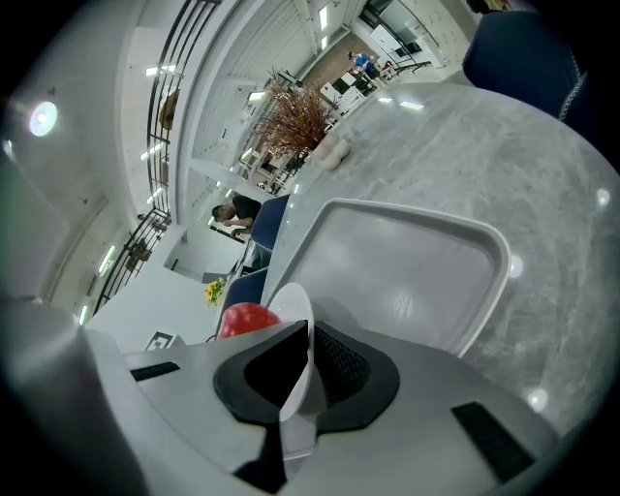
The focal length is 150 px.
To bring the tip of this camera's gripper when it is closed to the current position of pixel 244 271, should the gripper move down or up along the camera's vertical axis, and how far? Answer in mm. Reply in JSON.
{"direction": "down", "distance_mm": 116}

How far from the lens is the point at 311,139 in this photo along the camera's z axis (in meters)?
0.317

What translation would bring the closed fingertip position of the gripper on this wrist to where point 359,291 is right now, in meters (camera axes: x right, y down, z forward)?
(0.058, -0.012, 0.040)

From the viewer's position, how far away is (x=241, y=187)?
253.3 centimetres

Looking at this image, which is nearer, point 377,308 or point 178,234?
point 377,308

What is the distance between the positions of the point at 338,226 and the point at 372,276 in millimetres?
104

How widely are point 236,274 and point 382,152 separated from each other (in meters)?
1.159

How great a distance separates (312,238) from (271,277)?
0.702 ft

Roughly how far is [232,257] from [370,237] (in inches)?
216.38

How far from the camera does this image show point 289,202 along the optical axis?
632mm

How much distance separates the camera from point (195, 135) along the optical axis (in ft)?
5.558

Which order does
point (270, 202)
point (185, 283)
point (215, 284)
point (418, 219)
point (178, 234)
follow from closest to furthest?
1. point (418, 219)
2. point (270, 202)
3. point (215, 284)
4. point (185, 283)
5. point (178, 234)

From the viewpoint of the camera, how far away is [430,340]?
0.248 feet

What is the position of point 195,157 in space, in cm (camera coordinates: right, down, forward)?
(-227.2, -185.9, 212.9)

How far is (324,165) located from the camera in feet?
1.211

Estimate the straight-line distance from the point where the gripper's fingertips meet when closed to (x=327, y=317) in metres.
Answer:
0.070

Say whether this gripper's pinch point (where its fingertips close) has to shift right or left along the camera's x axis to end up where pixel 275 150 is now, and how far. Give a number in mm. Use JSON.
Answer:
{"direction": "left", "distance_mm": 86}

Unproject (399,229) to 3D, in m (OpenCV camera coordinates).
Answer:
(0.089, -0.023, 0.132)

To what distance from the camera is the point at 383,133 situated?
9.80 inches

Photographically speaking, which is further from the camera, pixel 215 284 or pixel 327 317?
pixel 215 284

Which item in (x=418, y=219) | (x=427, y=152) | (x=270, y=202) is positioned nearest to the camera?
(x=418, y=219)

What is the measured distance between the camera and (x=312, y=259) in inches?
9.51

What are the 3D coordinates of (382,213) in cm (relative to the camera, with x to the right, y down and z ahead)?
(8.0, -4.3, 15.2)

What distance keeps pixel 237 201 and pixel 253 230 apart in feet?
3.248

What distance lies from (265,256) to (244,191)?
180.9 centimetres

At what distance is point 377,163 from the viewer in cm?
22.8
